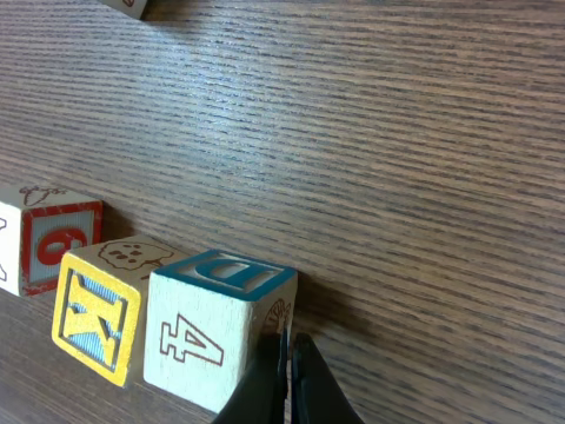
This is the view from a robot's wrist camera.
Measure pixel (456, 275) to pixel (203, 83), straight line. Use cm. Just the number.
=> 9.0
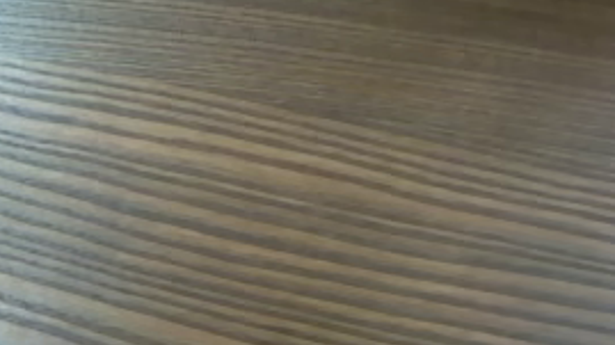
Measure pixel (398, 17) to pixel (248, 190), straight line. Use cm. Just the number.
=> 9.0
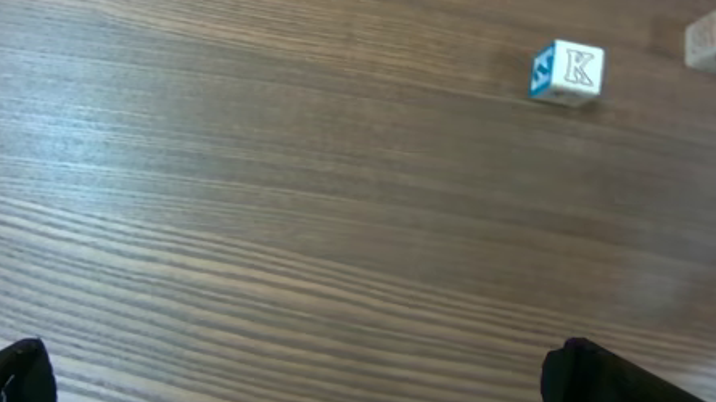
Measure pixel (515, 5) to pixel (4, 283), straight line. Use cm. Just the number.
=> 36.5
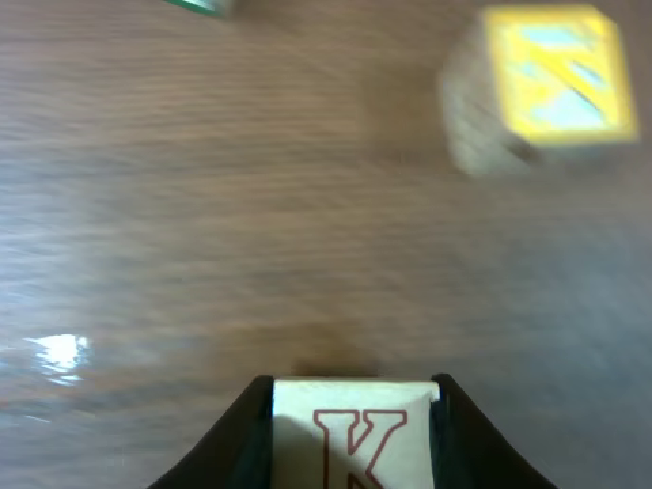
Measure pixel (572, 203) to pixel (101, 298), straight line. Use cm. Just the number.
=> 13.1
